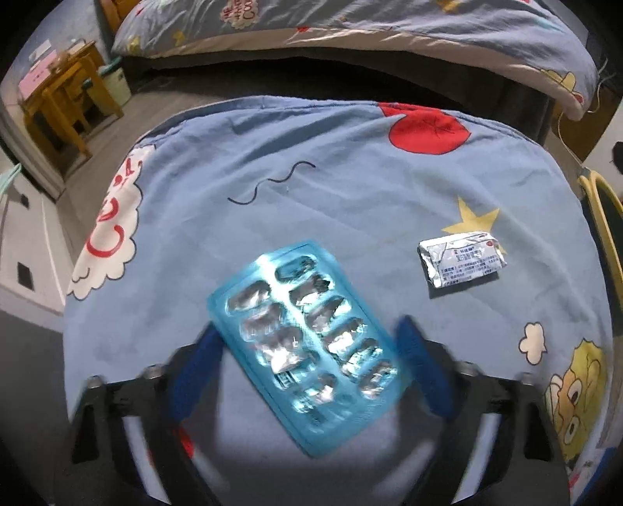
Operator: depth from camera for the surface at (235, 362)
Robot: That's 10.8 cm.
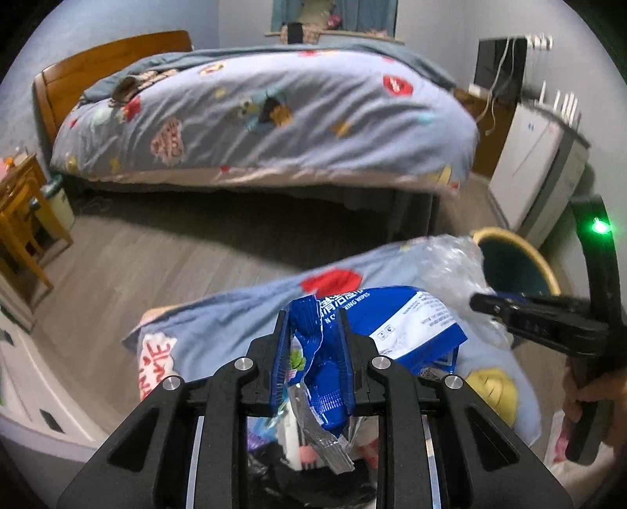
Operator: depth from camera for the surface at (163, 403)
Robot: That's 5.3 cm.
